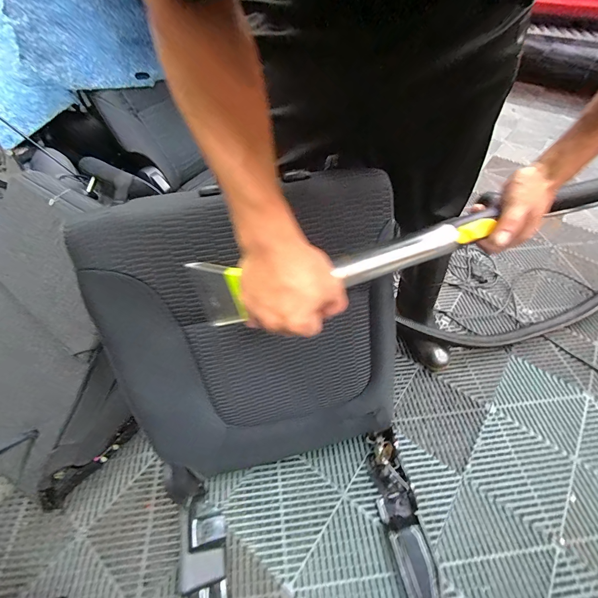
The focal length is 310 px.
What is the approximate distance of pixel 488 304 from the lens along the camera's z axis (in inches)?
39.25

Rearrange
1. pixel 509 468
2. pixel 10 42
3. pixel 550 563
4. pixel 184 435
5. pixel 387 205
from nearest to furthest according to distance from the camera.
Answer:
pixel 387 205
pixel 184 435
pixel 550 563
pixel 509 468
pixel 10 42

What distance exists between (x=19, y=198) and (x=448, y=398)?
1.136 m

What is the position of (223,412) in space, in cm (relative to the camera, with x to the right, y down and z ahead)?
(-13.2, 19.9, 53.8)

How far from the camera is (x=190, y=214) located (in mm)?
422

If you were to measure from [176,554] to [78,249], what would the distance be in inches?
24.38

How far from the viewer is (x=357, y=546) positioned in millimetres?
624

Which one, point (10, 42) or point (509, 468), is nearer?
point (509, 468)

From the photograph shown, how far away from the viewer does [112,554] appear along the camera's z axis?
0.616 meters

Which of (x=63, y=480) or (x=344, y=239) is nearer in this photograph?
(x=344, y=239)

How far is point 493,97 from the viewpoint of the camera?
470mm

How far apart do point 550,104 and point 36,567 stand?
2.989 metres

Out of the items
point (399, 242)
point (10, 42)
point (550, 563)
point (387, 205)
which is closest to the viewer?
point (399, 242)

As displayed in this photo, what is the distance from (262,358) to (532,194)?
1.411 feet

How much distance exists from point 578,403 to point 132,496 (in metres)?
1.134

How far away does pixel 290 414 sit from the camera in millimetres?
570

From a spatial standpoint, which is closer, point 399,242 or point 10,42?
point 399,242

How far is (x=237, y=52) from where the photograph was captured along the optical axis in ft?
0.829

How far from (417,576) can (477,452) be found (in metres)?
0.300

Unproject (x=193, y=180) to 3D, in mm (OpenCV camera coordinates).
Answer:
(-439, -490, 1270)

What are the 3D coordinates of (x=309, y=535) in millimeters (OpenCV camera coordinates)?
(21, 490, 634)

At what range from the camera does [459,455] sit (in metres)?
0.729

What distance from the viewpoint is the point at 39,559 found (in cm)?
60.7
